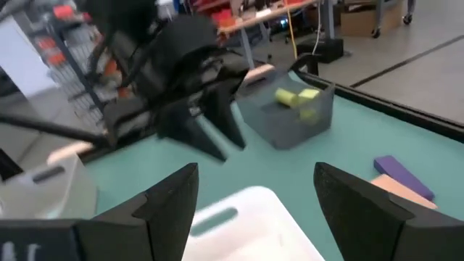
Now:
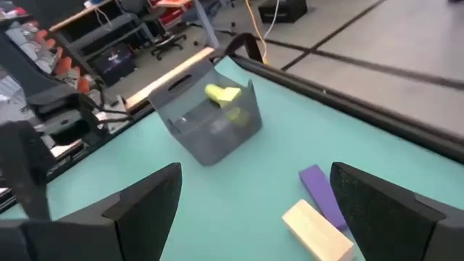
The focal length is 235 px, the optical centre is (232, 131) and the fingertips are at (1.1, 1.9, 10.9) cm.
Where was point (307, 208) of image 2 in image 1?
[391, 181]
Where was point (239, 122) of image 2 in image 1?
[311, 120]
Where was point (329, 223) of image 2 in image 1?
[414, 193]
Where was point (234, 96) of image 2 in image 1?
[314, 95]
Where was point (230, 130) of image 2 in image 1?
[300, 126]
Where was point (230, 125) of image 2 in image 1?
[300, 122]
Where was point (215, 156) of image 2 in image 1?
[287, 143]
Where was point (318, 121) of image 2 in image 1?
[385, 127]
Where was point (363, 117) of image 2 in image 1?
[430, 126]
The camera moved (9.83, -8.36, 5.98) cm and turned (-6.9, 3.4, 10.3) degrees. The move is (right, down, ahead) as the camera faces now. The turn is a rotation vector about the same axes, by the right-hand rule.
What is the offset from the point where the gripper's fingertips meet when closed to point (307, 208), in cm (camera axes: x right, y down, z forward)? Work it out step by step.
Match in image 1: (391, 181)
Lens distortion: small
Corrected for the turn = (391, 181) rotated by (6.9, -3.4, -10.3) degrees = (373, 124)
Parallax in y = 124 − 208 = -84 px
Pixels from centre = 124 − 131 = -7 px
Depth = (focal length × move down − pixels from centre × move ahead) ÷ parallax = (235 × (-8.36) − (-7) × 5.98) ÷ (-84) = (-1964.6 − (-41.86)) ÷ (-84) = -1922.74 ÷ (-84) = 22.9 cm
Right of the camera = (x − centre x) × depth ÷ focal length = (307 − 232) × 22.9 ÷ 235 = 7.3 cm
Down from the camera = (y − centre y) × depth ÷ focal length = (208 − 131) × 22.9 ÷ 235 = 7.5 cm
Offset = (right, down, depth) − fingertips = (7.3, 7.5, 22.9) − (1.1, 1.9, 10.9) = (6.2, 5.6, 12.0) cm
Between the fingers? no
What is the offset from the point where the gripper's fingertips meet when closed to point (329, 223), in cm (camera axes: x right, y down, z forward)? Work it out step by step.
Match in image 1: (414, 193)
Lens distortion: small
Corrected for the turn = (414, 193) rotated by (6.9, -3.4, -10.3) degrees = (395, 132)
Parallax in y = 132 − 223 = -91 px
Pixels from centre = 132 − 131 = 1 px
Depth = (focal length × move down − pixels from centre × move ahead) ÷ parallax = (235 × (-8.36) − 1 × 5.98) ÷ (-91) = (-1964.6 − 5.98) ÷ (-91) = -1970.58 ÷ (-91) = 21.7 cm
Right of the camera ≈ 9.0 cm
Down from the camera ≈ 8.6 cm
Offset = (right, down, depth) − fingertips = (9.0, 8.6, 21.7) − (1.1, 1.9, 10.9) = (7.9, 6.7, 10.8) cm
Between the fingers? no
